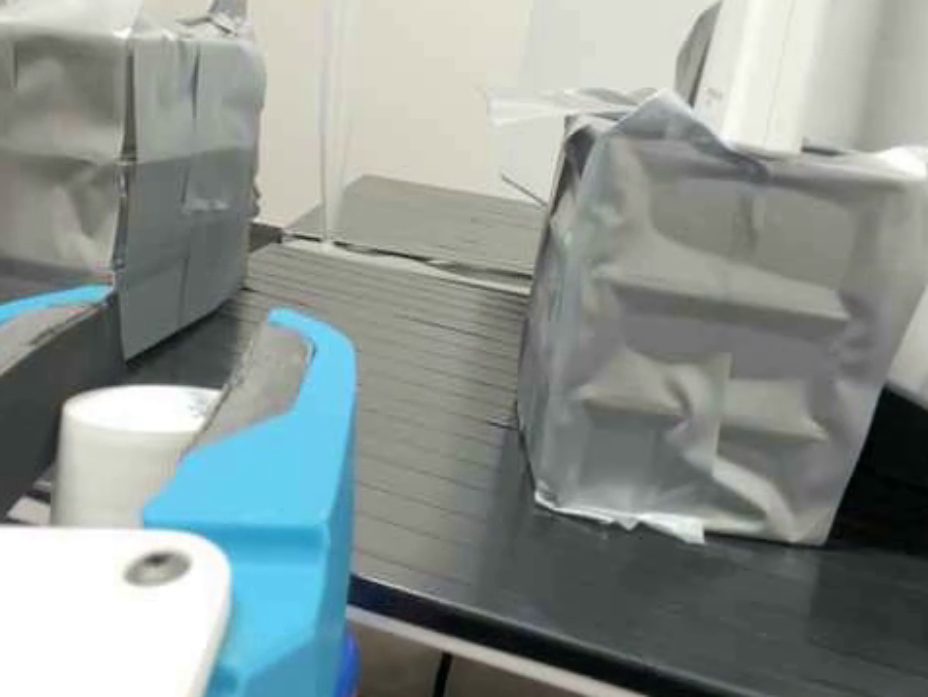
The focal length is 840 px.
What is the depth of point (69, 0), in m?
0.264
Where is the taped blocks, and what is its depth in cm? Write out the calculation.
Position in the image: (718, 335)
Edge pixels: (677, 536), (757, 149)
Size in the image = √((757 - 677)² + (536 - 149)²) = 395 px
Actual size ≈ 11.2 cm
Depth = focal length · actual size / size in the image = 840 · 11.2 / 395 = 23.8 cm
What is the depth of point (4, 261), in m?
0.284
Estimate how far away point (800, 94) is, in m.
0.217
